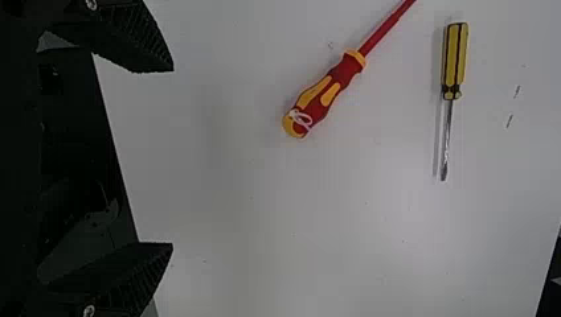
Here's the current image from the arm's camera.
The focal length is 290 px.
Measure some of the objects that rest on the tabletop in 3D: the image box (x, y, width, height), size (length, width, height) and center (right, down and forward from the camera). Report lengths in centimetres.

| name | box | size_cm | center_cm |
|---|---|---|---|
| yellow and black screwdriver | [441, 22, 27, 159] | [16.0, 2.6, 2.0] | [18.1, -6.2, 31.7] |

